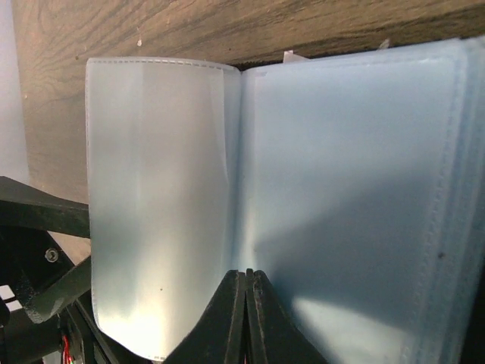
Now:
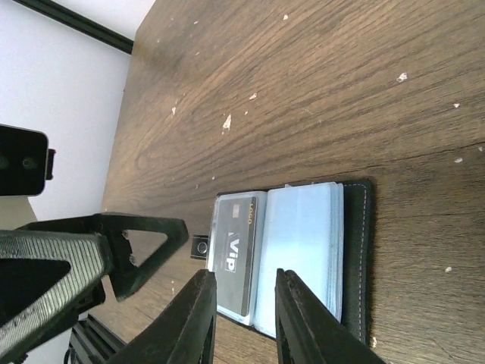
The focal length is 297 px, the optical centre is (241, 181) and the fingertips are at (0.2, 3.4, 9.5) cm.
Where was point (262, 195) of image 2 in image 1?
[232, 79]
